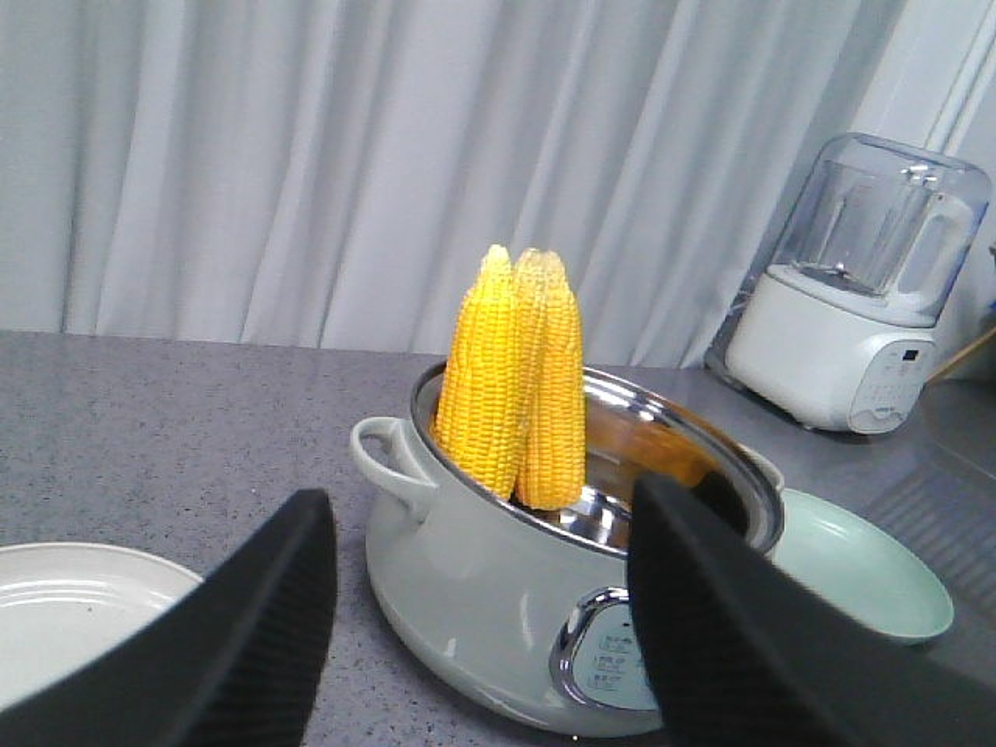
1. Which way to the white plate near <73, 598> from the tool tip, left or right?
left
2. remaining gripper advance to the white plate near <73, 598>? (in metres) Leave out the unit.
0.241
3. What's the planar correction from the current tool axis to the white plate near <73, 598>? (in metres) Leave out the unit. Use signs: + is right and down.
[-0.214, 0.206]
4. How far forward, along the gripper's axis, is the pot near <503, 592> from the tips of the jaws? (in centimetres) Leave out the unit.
21.9
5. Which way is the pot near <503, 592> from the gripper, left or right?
right
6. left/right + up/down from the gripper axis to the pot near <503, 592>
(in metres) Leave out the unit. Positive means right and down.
[0.017, 0.189]
